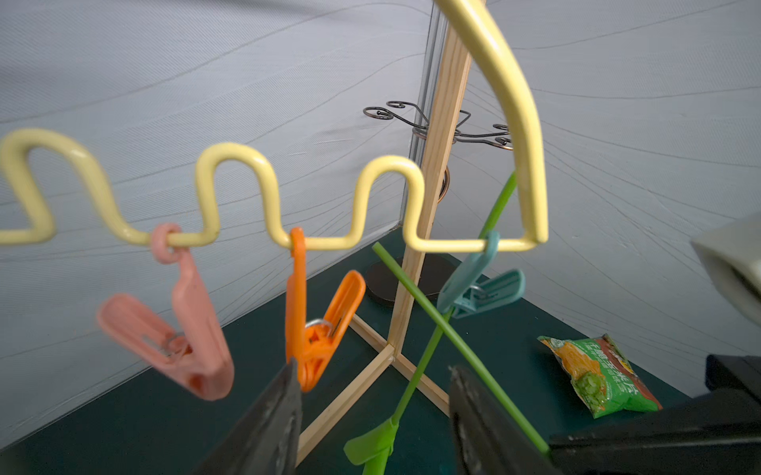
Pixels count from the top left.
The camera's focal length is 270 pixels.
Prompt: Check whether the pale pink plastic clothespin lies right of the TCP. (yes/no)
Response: No

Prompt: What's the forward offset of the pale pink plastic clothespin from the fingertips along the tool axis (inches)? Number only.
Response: 0.4

